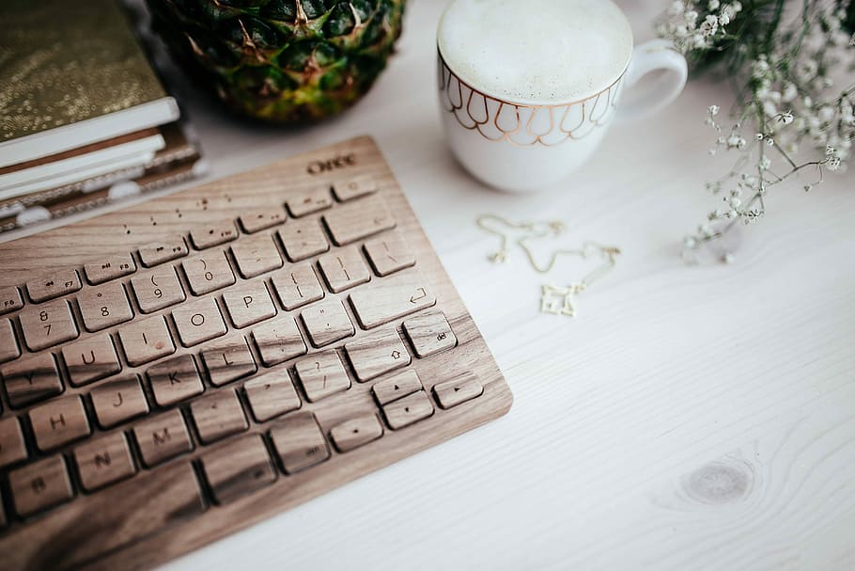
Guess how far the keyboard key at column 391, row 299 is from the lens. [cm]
Roughly 28.0 cm from the viewpoint.
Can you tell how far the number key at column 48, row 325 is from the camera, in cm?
Roughly 26.9 cm.
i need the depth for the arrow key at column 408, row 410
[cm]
It's 26.3 cm away.
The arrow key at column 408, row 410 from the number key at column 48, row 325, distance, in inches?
Around 4.5 in.
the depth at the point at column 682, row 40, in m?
Somewhere near 0.298 m.
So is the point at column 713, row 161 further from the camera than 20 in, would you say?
no
